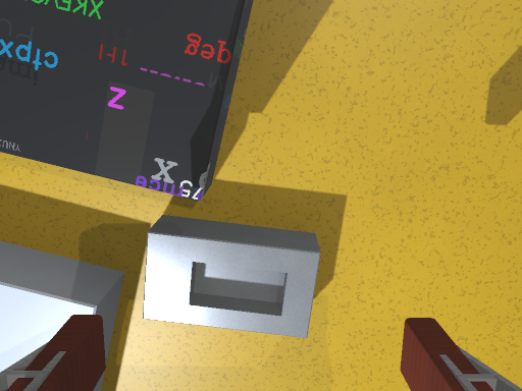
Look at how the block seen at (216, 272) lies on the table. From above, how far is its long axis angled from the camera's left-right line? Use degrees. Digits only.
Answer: 7
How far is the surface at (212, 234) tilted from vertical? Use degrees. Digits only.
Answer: 1
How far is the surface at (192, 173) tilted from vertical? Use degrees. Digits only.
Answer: 90
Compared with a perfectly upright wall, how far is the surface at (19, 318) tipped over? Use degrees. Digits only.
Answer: 90
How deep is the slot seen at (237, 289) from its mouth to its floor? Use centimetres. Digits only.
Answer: 1.1
